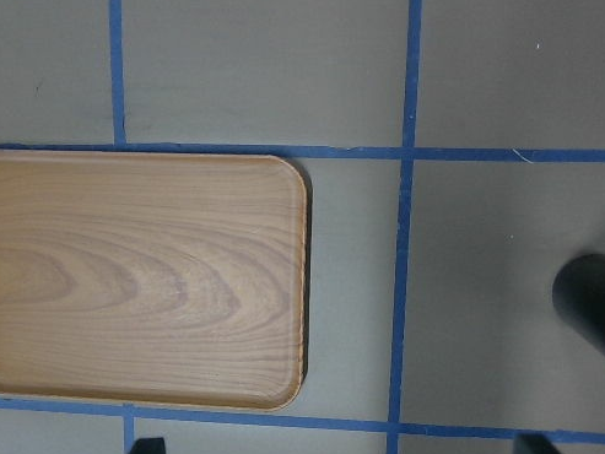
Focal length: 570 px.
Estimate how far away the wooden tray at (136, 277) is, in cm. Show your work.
True size ≈ 22.2 cm
Edges: (127, 399), (133, 153)
Size in the image = √((133 − 127)² + (399 − 153)²) = 246 px
Depth = focal length × true size ÷ size in the image = 570 × 22.2 ÷ 246 = 51.4 cm
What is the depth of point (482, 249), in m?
0.470
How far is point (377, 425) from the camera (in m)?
0.502
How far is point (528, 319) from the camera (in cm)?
47.6
